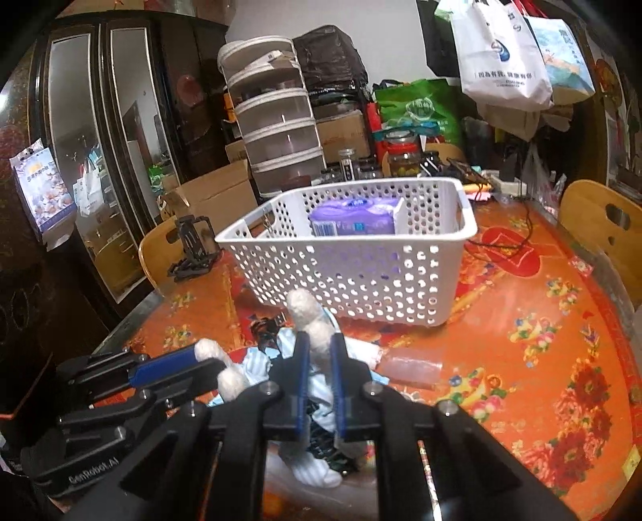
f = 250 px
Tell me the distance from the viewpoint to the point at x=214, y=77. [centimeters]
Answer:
97 centimeters
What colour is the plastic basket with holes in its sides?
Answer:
White
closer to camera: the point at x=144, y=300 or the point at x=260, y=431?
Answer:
the point at x=260, y=431
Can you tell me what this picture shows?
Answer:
A robot's gripper reaches over a flowery orange table that holds a white plastic basket with a purple pack inside, with jars, drawers and hanging bags behind it.
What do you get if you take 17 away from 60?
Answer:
43
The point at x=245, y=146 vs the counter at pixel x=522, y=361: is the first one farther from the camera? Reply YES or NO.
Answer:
YES
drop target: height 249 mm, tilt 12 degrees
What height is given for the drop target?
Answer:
The drop target's height is 249 mm.
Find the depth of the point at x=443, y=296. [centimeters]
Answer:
22 centimeters
